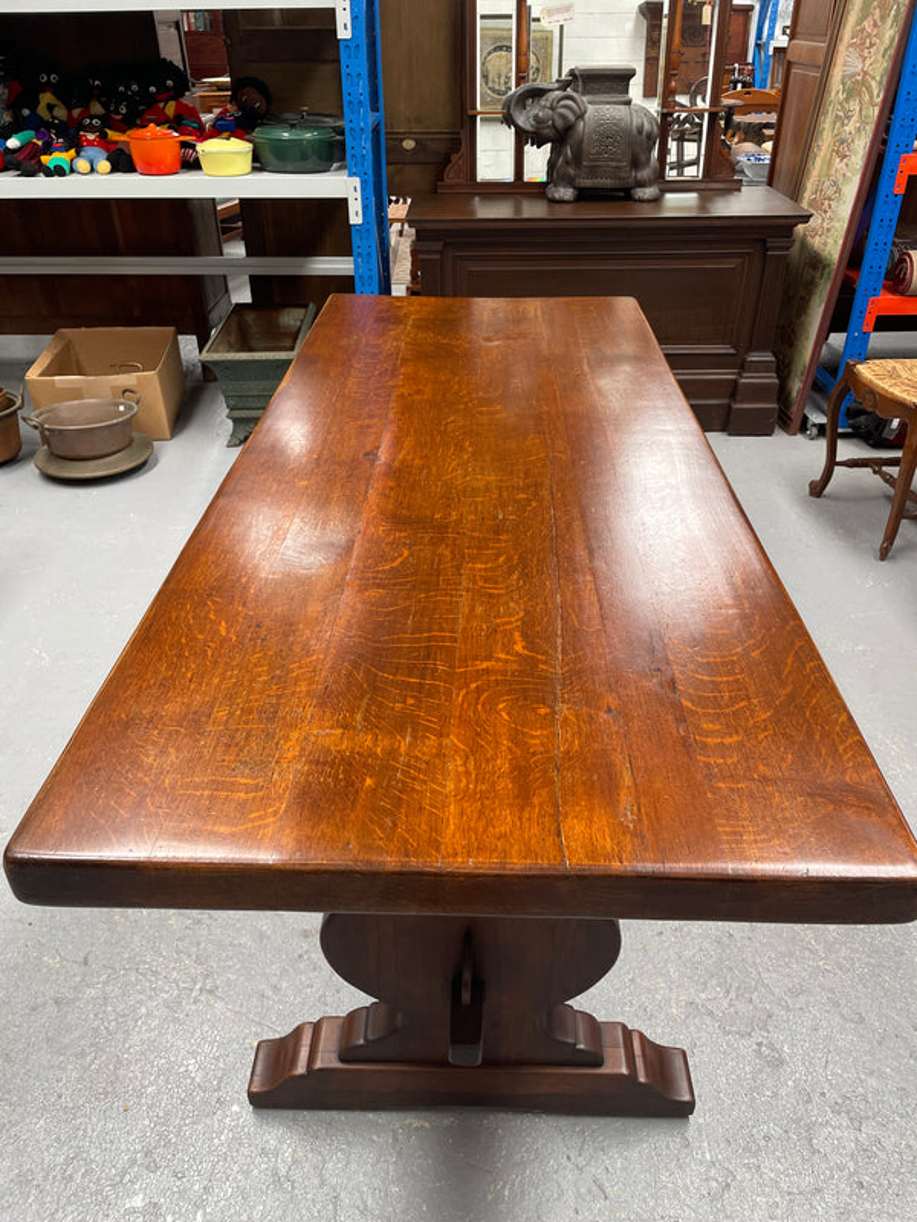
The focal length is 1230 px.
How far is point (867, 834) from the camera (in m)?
1.430
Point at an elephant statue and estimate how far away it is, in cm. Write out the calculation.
Location: (589, 133)
Edges: (520, 86), (657, 179)
Apparent span = sqrt((657 - 520)^2 + (179 - 86)^2) = 166 px
Real span ≈ 42.0 cm
Distance = focal length * real span / apparent span = 1230 * 42.0 / 166 = 311.2 cm
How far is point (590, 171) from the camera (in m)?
3.172
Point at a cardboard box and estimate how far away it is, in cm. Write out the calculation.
Location: (113, 371)
Edges: (35, 361), (184, 382)
Apparent span = sqrt((184 - 35)^2 + (382 - 361)^2) = 150 px
Real span ≈ 41.8 cm
Distance = focal length * real span / apparent span = 1230 * 41.8 / 150 = 342.8 cm
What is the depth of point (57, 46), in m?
3.410
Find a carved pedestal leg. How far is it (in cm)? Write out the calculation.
Location: (473, 1022)
Edges: (265, 1040), (683, 1053)
Apparent span = sqrt((683 - 265)^2 + (1053 - 1040)^2) = 418 px
Real span ≈ 62.1 cm
Distance = focal length * real span / apparent span = 1230 * 62.1 / 418 = 182.7 cm
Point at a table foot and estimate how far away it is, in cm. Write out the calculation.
Location: (482, 1085)
Edges: (252, 1073), (690, 1085)
Apparent span = sqrt((690 - 252)^2 + (1085 - 1073)^2) = 438 px
Real span ≈ 65.6 cm
Distance = focal length * real span / apparent span = 1230 * 65.6 / 438 = 184.2 cm
